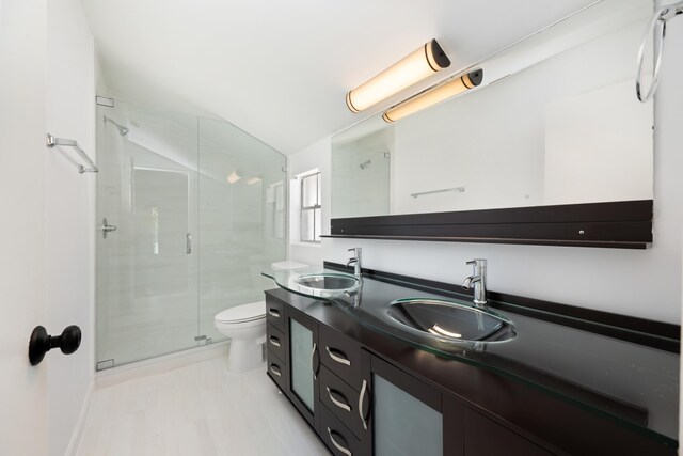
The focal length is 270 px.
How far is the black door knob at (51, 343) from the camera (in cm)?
57.2
